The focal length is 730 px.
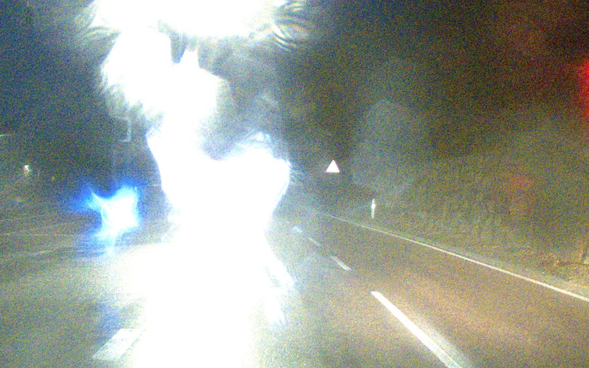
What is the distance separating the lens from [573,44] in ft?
95.5

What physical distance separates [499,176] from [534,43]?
591 centimetres

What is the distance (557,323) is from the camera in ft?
27.7

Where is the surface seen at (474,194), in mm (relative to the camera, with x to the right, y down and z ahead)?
(5133, 283, 20660)

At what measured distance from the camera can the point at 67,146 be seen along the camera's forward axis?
779 inches

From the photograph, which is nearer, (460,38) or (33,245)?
(33,245)

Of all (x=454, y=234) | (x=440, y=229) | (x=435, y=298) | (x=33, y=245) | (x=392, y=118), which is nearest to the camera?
(x=435, y=298)

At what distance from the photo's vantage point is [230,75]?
2822 centimetres

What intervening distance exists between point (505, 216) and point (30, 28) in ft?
45.5

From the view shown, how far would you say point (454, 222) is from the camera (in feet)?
72.8

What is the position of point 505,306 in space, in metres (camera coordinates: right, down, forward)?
(2.83, 1.57, 9.70)

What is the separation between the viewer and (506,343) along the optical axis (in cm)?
734

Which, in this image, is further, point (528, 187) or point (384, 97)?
point (384, 97)

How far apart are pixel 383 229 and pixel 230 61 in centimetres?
847

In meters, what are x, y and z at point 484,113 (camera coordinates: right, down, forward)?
(8.10, -2.89, 30.98)

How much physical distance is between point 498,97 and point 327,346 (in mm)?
24581

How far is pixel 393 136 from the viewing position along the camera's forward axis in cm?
4930

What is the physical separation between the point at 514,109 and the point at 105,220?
15.9m

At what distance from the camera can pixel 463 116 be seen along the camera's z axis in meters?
34.1

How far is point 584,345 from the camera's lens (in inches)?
293

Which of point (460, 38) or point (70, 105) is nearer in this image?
point (70, 105)

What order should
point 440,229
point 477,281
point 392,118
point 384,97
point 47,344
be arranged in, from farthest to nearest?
1. point 384,97
2. point 392,118
3. point 440,229
4. point 477,281
5. point 47,344

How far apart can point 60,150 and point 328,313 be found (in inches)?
510
